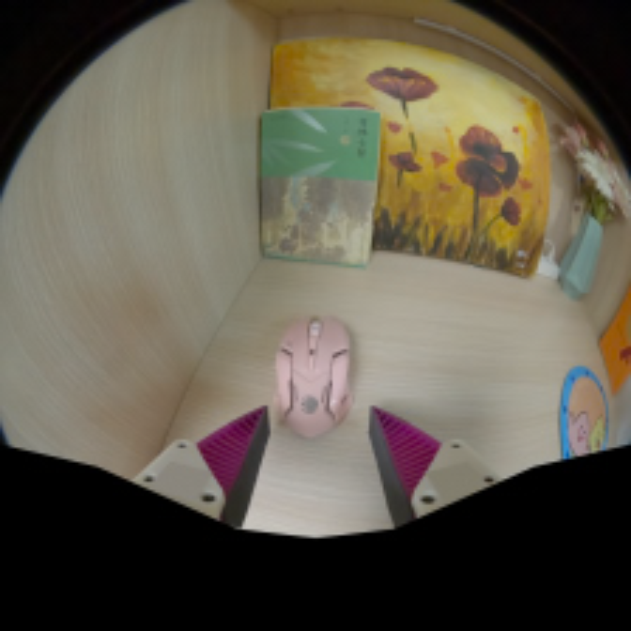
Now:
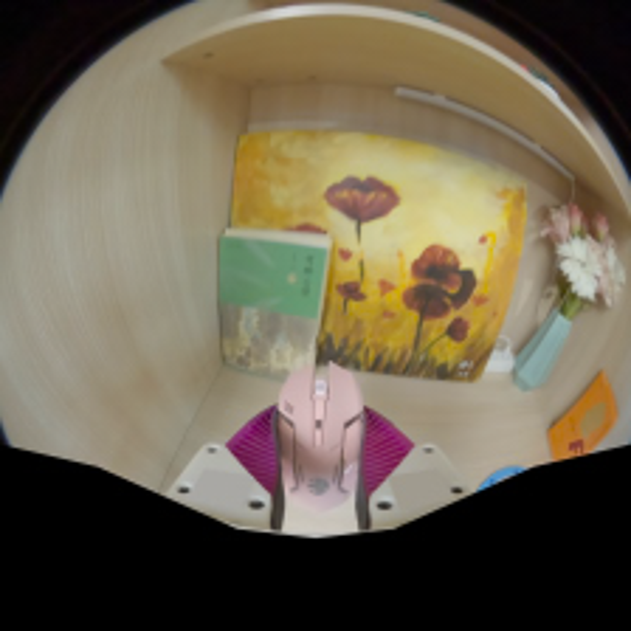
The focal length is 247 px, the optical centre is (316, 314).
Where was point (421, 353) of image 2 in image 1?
[480, 234]
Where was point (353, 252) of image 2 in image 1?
[402, 125]
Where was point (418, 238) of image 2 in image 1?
[460, 118]
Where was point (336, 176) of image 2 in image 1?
[375, 66]
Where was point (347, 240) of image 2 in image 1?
[395, 115]
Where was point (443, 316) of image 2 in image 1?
[496, 195]
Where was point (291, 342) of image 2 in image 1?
[347, 211]
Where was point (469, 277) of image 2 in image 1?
[512, 160]
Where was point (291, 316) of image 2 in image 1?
[346, 181]
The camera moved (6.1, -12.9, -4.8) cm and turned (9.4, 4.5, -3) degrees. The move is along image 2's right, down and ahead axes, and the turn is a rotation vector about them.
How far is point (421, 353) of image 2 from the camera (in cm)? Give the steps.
Same point in image 1: (480, 234)
Lens distortion: too large to triangulate
Estimated depth ≈ 40.2 cm
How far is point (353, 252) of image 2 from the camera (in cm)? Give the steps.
Same point in image 1: (402, 125)
Lens distortion: too large to triangulate
Estimated depth ≈ 35.8 cm
